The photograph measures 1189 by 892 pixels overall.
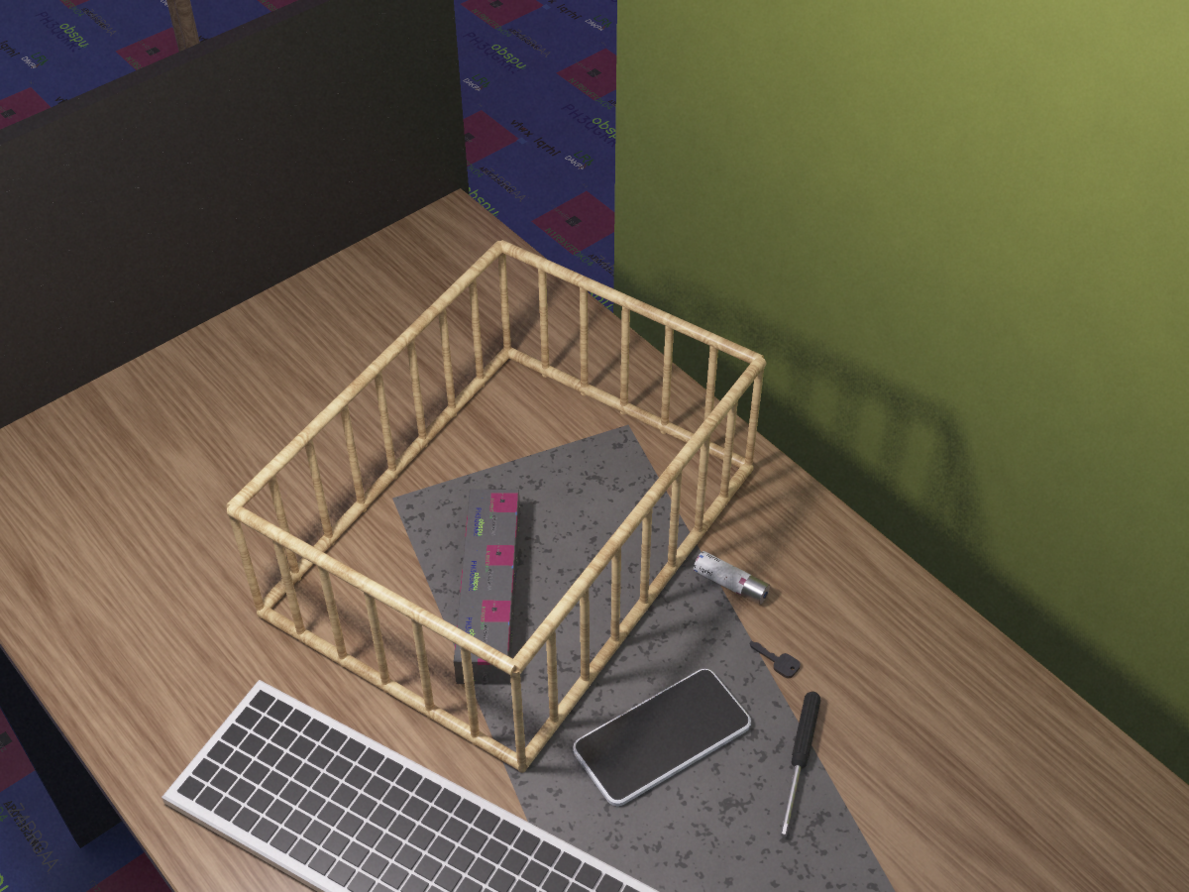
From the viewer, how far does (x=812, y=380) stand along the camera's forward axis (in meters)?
1.880

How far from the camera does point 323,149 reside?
1.606 m

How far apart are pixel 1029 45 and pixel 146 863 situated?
1515 mm

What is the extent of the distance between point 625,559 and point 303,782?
362 mm

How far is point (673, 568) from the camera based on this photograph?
1.411m

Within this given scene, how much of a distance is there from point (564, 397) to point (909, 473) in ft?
1.590

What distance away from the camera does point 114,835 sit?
2078mm

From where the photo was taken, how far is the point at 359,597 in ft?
4.611

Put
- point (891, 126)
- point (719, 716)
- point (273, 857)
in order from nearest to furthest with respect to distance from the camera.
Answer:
point (273, 857), point (719, 716), point (891, 126)

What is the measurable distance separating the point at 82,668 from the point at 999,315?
949mm

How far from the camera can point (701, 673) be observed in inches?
52.82

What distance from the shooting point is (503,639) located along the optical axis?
1330mm

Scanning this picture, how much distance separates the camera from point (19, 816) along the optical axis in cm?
209.6

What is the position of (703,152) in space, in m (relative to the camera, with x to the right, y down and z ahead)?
(0.130, -0.349, 1.819)

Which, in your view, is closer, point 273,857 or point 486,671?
point 273,857

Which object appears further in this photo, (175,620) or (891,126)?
(891,126)

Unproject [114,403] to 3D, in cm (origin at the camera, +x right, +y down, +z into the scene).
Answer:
(-49.0, -4.3, 156.2)
